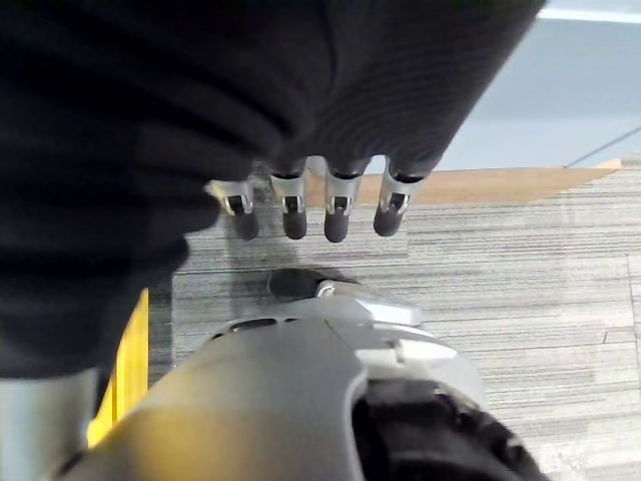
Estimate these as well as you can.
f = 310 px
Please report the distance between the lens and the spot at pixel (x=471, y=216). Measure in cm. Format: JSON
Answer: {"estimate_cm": 57.6}
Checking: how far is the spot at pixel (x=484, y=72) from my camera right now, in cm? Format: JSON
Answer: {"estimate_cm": 6.9}
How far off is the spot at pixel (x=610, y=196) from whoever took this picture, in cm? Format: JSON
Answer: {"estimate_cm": 56.9}
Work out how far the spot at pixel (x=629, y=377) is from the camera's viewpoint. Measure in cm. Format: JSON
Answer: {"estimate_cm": 55.5}
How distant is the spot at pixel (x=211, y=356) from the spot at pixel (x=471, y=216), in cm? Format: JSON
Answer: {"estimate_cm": 60.0}
